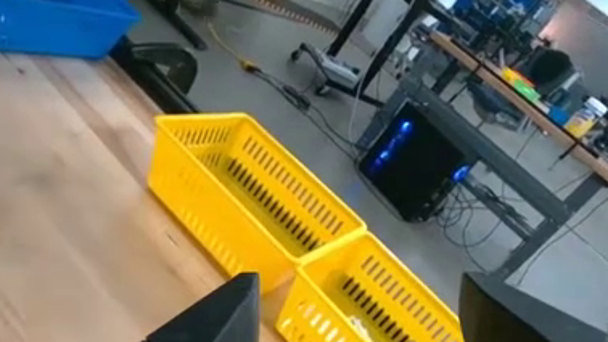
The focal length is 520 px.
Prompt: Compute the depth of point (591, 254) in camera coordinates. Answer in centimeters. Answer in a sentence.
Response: Measured from the camera, point (591, 254) is 408 centimetres away.

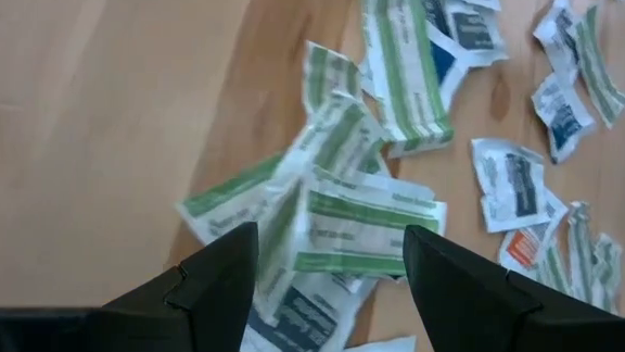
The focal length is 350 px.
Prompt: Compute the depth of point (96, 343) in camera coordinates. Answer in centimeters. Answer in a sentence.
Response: Measured from the camera, point (96, 343) is 3 centimetres away.

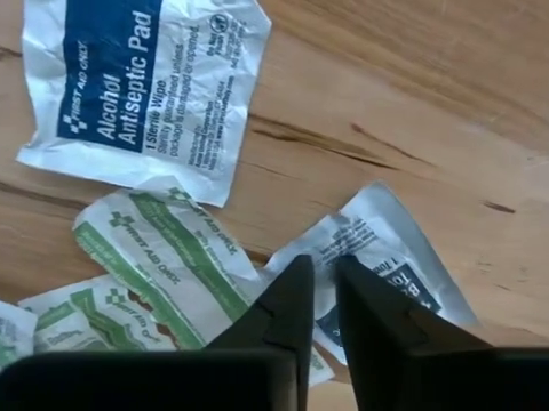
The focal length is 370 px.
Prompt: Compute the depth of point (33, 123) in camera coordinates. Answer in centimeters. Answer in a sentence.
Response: Measured from the camera, point (33, 123) is 8 centimetres away.

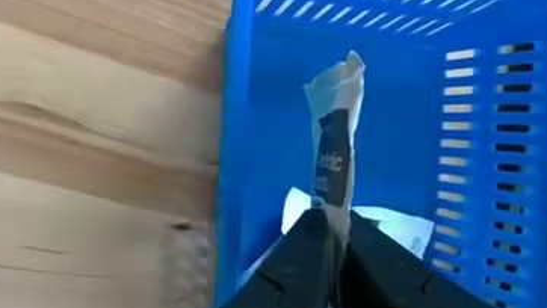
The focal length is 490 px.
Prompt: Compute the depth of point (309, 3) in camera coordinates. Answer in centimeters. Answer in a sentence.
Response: Measured from the camera, point (309, 3) is 16 centimetres away.

